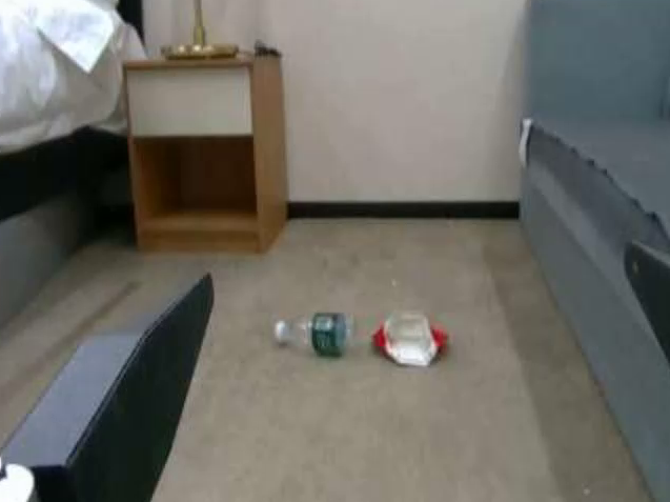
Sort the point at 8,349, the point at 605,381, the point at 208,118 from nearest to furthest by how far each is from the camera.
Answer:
the point at 605,381 < the point at 8,349 < the point at 208,118

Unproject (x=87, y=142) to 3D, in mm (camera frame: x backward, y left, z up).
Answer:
(-1532, 704, 235)

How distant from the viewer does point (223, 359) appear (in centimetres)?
108.8

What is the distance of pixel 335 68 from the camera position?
1.775 meters

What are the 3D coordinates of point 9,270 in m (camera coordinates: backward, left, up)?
(-1.268, 0.752, -0.033)

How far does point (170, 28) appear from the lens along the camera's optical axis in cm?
182.8

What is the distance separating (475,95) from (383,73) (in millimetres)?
321

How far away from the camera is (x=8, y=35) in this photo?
1.174m

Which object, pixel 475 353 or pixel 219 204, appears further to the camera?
pixel 219 204

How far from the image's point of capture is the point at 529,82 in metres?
1.527

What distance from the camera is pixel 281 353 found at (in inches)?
43.23

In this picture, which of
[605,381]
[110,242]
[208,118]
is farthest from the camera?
[110,242]

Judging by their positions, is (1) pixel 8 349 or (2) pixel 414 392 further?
(1) pixel 8 349

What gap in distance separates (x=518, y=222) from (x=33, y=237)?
4.753ft

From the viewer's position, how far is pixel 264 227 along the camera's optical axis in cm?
162.9

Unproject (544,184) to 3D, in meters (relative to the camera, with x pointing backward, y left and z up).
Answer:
(-1.161, -0.486, 0.115)

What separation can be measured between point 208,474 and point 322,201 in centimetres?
116.0

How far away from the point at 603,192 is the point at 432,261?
0.717m

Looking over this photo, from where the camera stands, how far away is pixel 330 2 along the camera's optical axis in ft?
5.671

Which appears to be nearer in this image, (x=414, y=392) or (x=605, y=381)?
(x=605, y=381)

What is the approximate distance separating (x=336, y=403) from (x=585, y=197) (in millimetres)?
519

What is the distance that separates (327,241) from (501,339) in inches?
28.35

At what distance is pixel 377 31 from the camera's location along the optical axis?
1724 mm
